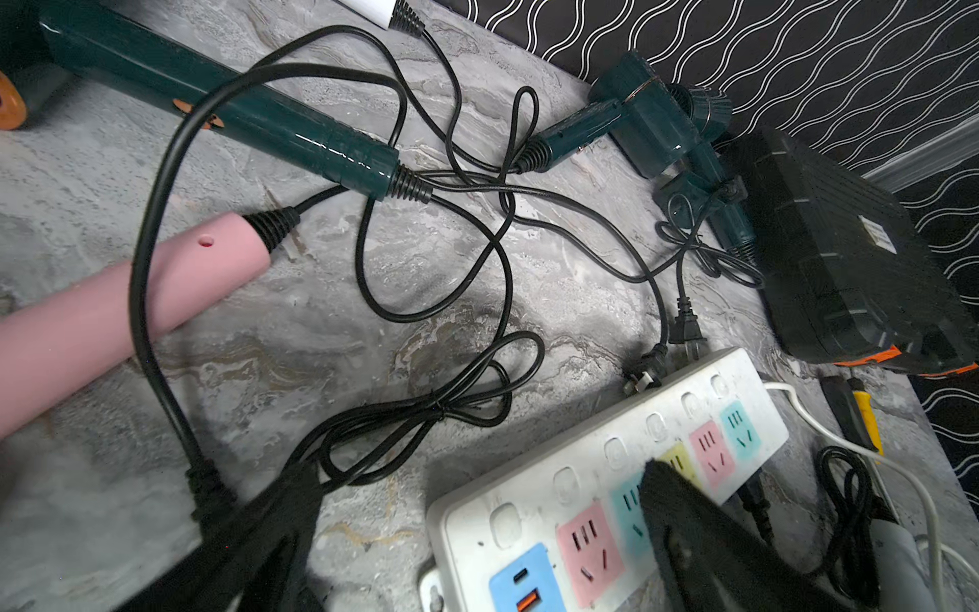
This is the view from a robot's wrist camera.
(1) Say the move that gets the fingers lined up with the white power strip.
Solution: right by 0.029 m / down by 0.094 m
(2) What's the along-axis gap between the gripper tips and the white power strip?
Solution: approx. 0.039 m
